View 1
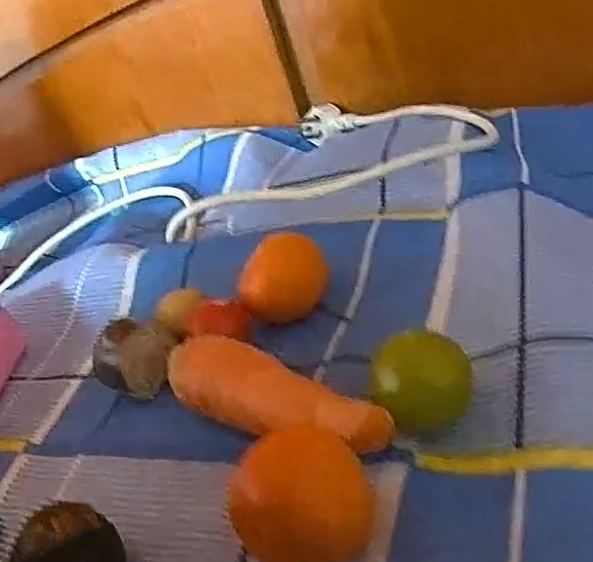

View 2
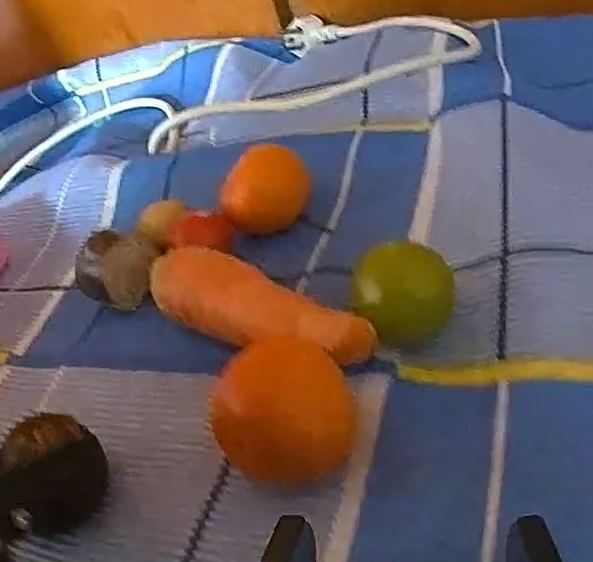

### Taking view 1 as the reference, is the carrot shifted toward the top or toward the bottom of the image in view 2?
toward the top

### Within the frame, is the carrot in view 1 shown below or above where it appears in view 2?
below

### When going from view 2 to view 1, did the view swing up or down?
up

